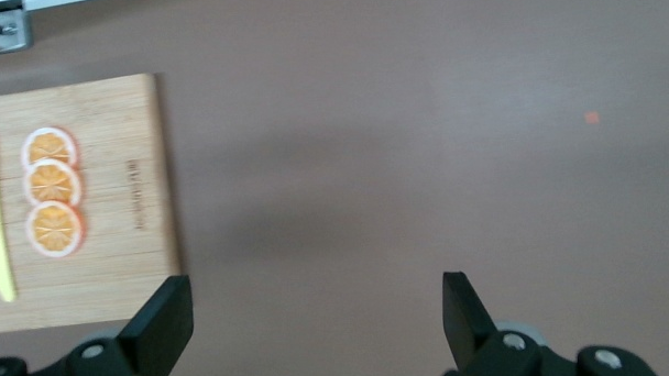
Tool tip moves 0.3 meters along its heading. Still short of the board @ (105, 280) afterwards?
no
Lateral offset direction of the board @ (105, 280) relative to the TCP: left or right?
left
